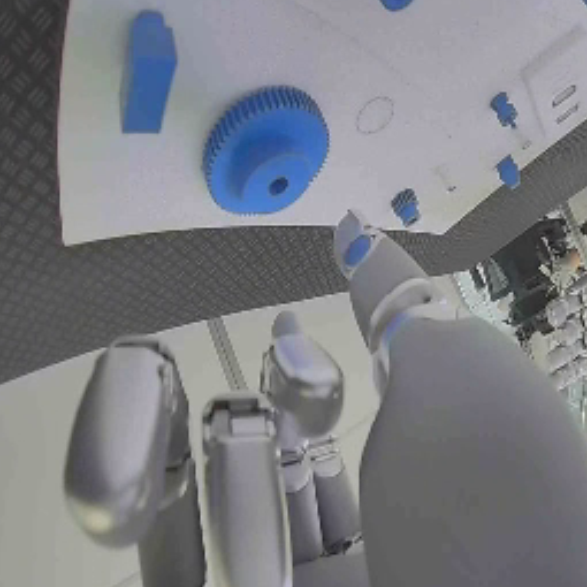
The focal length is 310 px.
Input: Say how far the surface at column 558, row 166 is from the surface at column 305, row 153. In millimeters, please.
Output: 413 mm.
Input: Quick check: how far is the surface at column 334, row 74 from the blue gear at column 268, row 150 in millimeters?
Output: 42 mm.
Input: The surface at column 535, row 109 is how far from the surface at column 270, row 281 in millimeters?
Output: 269 mm.
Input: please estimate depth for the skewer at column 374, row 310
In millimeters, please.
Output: Not in view.
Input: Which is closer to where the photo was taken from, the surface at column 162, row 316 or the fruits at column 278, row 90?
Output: Not in view.
